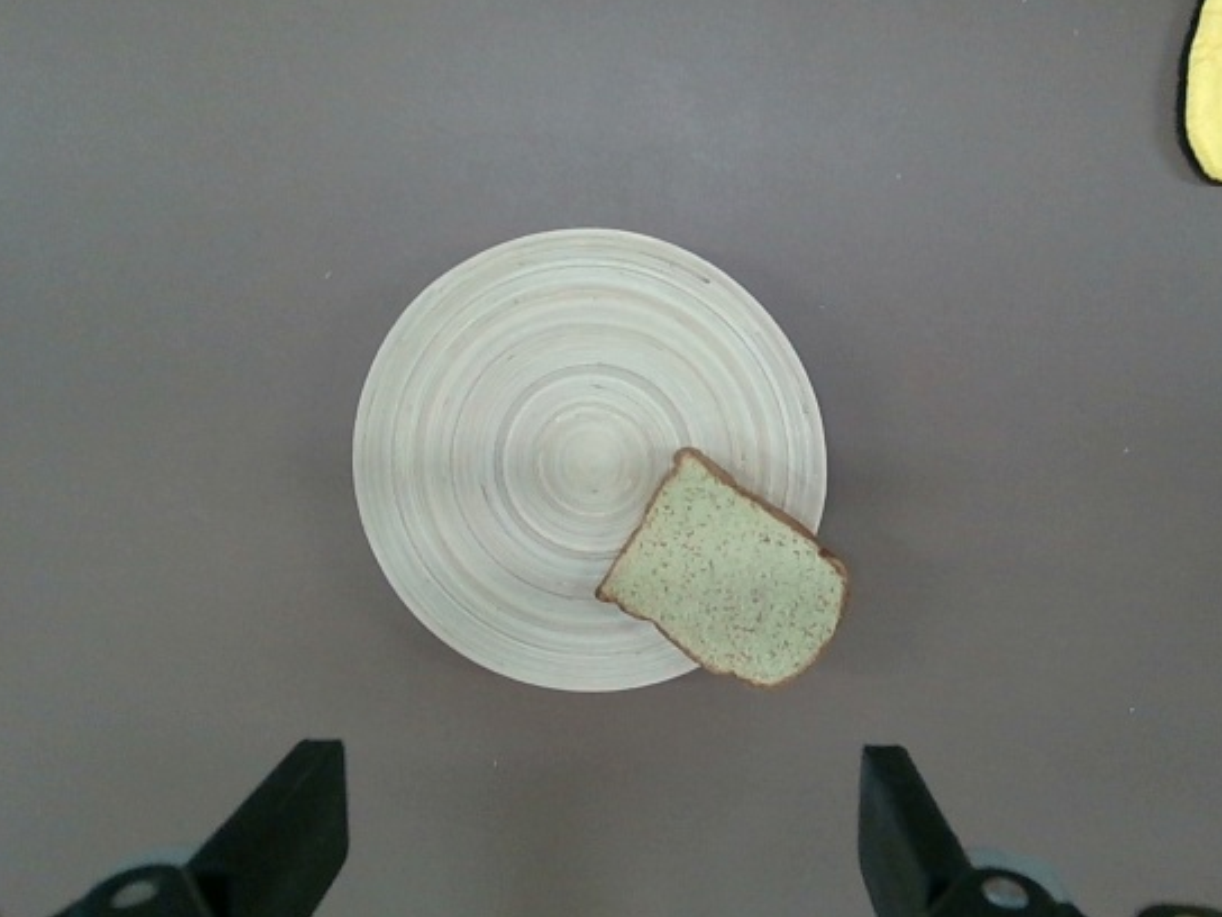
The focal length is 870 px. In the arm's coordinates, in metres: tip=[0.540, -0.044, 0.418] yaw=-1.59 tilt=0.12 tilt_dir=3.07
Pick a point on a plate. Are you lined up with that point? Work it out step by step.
Plate: pixel (544, 448)
Spot straight below the gripper: (650, 395)
Error right in the image ~ -0.070 m
Error up in the image ~ -0.034 m
Image right, in the arm's axes = (cos(yaw), sin(yaw)) = (cos(-1.59), sin(-1.59)) = (-0.019, -1.000)
Image up, in the arm's axes = (-sin(yaw), cos(yaw)) = (1.000, -0.019)
Move = error right * image right + error up * image up = -0.070 * (-0.019, -1.000) + (-0.034) * (1.000, -0.019) = (-0.033, 0.071) m
Goal = tip + move = (0.540, -0.044) + (-0.033, 0.071) = (0.507, 0.027) m
Distance to move = sqrt((-0.033)**2 + 0.071**2) = 0.078 m
Lined up (within 0.02 m)? 0.078 >= 0.02, so no
